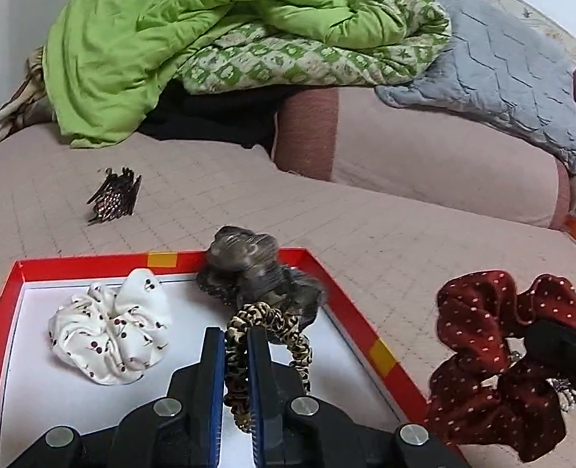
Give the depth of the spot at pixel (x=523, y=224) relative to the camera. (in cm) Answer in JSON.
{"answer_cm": 70.5}
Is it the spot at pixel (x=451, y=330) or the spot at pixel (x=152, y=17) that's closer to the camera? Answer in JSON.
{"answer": "spot at pixel (x=451, y=330)"}
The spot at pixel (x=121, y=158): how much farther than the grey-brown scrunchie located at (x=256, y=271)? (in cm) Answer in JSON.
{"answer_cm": 26.2}
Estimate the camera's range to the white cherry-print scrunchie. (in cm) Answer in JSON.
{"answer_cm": 18.1}
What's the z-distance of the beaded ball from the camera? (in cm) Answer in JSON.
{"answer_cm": null}
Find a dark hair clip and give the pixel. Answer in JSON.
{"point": [116, 196]}
